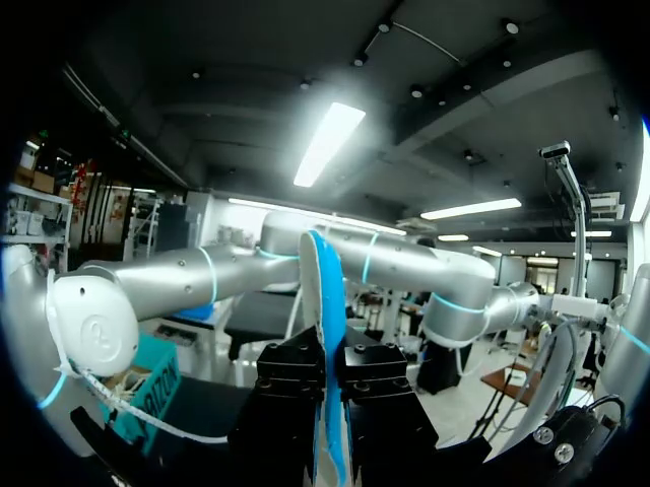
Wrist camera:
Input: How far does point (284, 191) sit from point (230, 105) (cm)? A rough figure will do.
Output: Around 294 centimeters.
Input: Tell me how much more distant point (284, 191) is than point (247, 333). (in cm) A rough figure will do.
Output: Around 369 centimeters.
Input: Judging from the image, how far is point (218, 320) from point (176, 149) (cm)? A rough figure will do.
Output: Around 371 centimeters.
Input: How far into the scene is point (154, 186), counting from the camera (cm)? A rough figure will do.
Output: Around 411 centimeters.
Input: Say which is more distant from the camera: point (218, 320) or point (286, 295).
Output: Point (286, 295).
